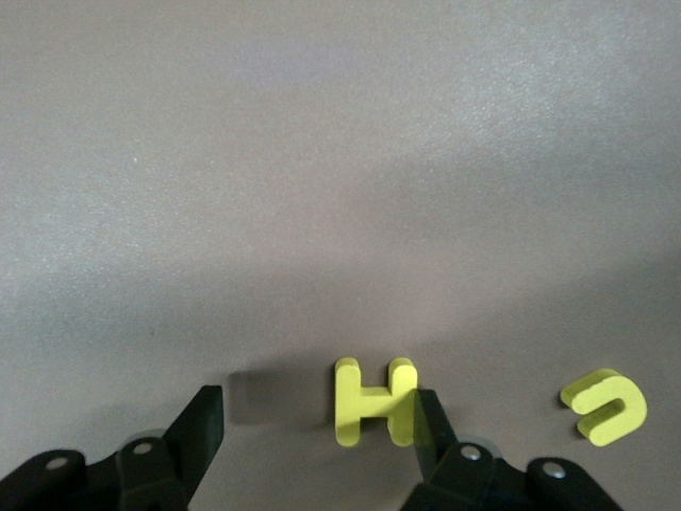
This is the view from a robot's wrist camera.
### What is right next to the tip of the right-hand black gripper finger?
A yellow letter H

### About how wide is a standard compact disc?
A standard compact disc is about 12 centimetres across.

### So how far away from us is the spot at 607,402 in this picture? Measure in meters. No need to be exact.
0.15m.

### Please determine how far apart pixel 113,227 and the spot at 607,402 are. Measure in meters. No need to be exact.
0.20m.

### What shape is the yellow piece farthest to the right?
The letter S

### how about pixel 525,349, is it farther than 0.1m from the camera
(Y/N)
Y.

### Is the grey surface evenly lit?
No, it has brighter shiny patches higher up and darker shadowed areas lower down.

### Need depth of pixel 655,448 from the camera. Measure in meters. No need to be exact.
0.16m.

